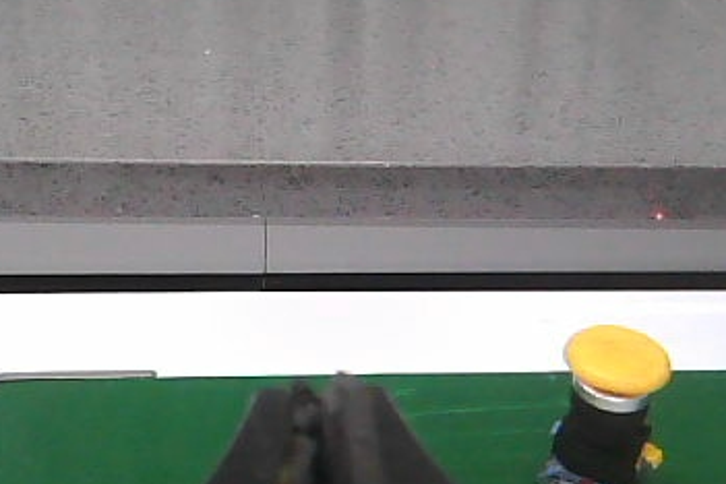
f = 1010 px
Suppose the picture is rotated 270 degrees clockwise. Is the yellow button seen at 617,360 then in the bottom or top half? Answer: top
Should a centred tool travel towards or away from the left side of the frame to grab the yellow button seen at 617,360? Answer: away from
